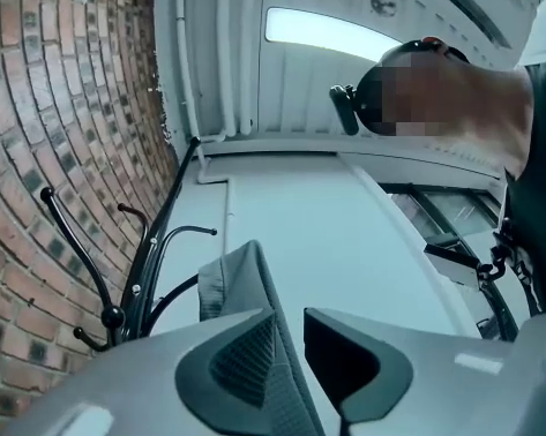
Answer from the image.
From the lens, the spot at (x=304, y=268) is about 70.0 centimeters away.
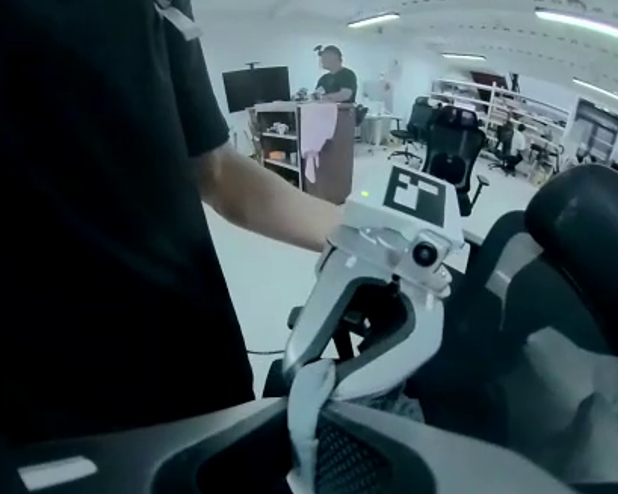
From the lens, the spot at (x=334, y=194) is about 214.6 centimeters away.
